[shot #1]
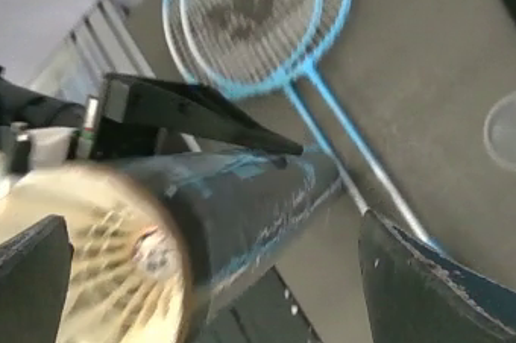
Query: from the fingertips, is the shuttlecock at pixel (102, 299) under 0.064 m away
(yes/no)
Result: Yes.
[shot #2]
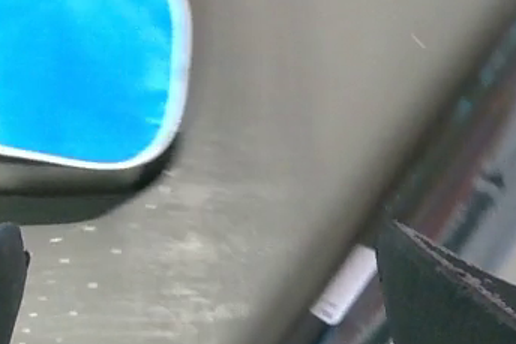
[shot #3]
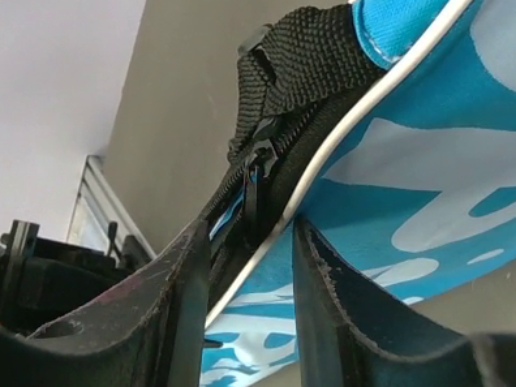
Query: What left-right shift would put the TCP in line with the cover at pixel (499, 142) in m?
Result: right by 0.069
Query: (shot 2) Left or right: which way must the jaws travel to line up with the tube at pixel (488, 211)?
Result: right
